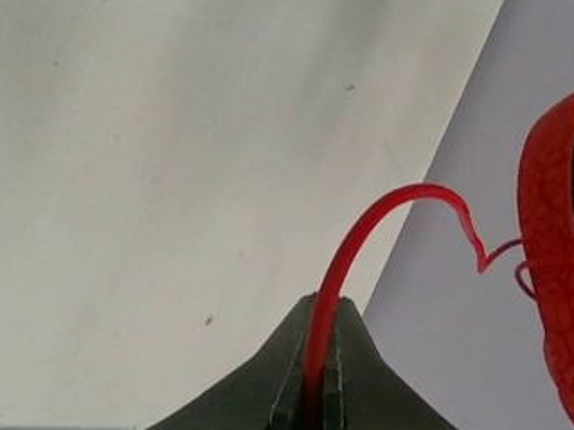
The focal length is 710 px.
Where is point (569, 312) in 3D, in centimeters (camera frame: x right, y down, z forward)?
(11.4, 3.9, 27.5)

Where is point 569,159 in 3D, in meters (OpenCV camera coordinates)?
(0.120, -0.024, 0.290)

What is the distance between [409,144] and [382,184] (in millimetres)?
45

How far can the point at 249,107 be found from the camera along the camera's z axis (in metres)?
0.474

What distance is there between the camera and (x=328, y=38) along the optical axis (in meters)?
0.501

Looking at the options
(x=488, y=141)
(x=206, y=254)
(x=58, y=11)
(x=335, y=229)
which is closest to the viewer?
(x=58, y=11)

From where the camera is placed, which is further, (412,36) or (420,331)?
(420,331)

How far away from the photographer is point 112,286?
1.492 feet

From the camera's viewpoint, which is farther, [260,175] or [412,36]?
[412,36]

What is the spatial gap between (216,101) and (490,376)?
0.366 metres

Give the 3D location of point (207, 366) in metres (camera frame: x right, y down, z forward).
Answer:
(-0.061, 0.119, 0.559)

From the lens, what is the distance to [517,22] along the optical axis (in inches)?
25.70

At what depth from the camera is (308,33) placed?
485 millimetres

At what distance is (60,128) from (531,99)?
17.08 inches

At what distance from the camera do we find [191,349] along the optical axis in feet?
1.759

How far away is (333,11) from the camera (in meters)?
0.493

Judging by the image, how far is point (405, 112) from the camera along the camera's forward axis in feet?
2.007

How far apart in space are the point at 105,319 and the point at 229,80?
17.1cm

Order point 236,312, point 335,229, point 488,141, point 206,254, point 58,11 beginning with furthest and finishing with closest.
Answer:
point 488,141
point 335,229
point 236,312
point 206,254
point 58,11

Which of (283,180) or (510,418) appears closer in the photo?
(283,180)

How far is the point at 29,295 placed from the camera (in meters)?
0.412

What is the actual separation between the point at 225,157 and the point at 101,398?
18.4 centimetres

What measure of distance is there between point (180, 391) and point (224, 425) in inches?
19.09
